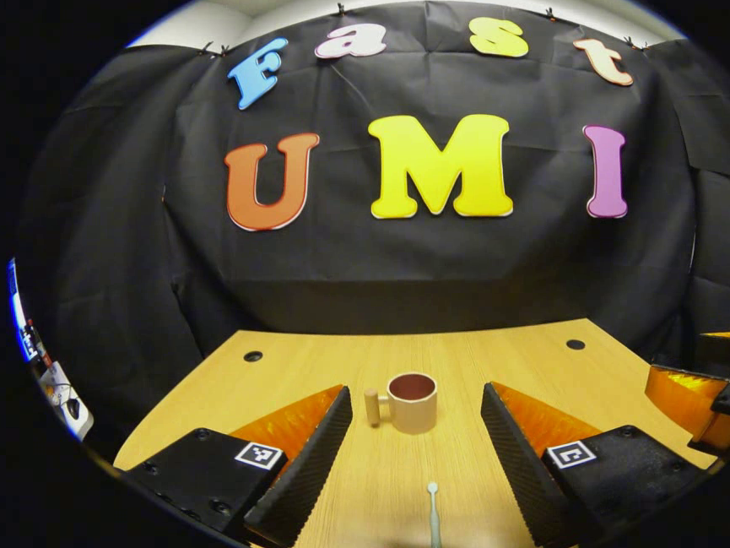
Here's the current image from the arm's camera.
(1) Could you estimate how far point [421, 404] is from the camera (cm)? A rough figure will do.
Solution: about 32 cm
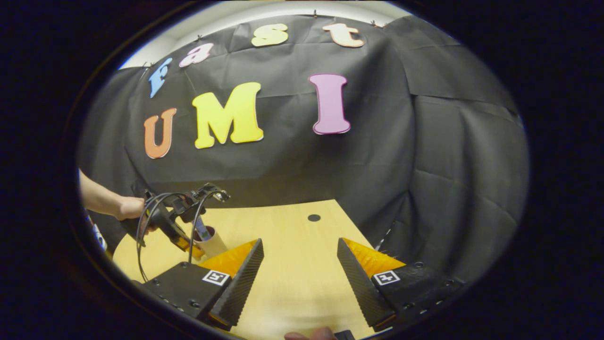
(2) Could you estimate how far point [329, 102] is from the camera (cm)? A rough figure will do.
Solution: about 57 cm
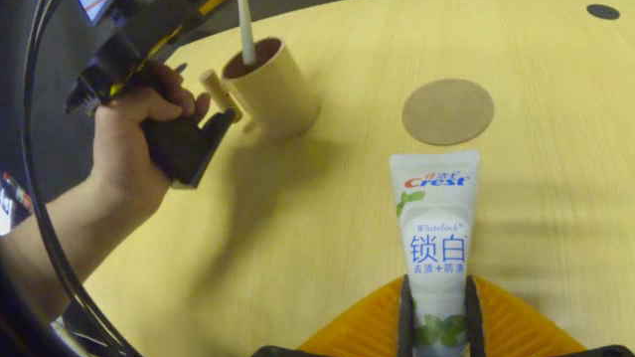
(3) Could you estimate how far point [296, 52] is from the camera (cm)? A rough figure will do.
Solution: about 44 cm
